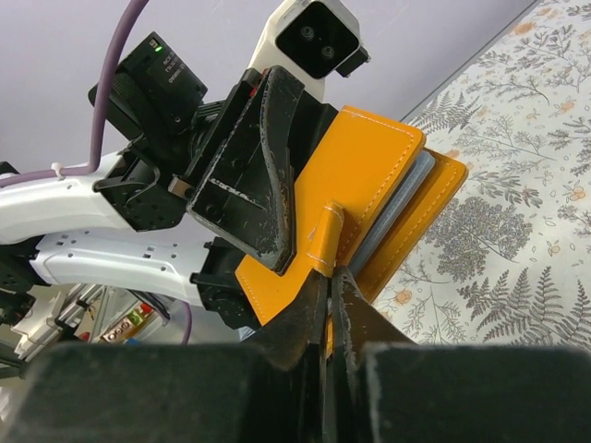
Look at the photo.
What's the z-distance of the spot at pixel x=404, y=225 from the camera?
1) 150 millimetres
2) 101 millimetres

1

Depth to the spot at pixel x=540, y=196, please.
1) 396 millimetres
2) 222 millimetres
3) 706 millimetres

1

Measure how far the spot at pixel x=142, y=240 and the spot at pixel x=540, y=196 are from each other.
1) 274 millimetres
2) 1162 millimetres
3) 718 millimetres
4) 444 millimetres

4

